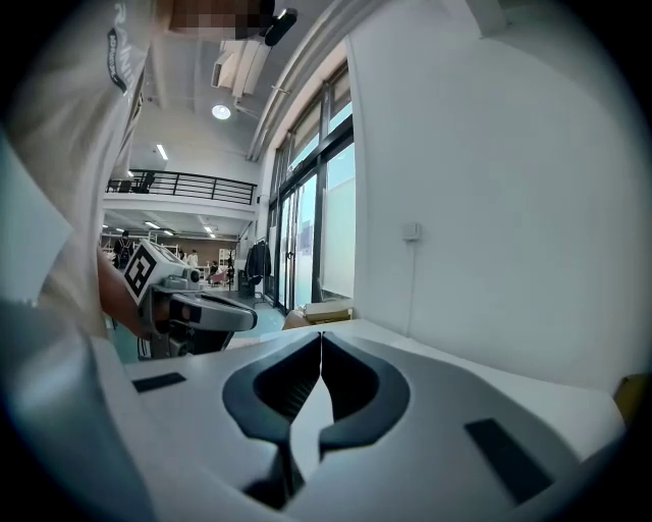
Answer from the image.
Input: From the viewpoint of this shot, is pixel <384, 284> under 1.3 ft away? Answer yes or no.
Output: No
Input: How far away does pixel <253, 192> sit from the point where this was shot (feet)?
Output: The camera is 15.3 ft from pixel <253, 192>.
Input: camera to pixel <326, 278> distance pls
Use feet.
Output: 6.3 ft.
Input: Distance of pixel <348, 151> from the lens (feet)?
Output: 5.3 ft or so.
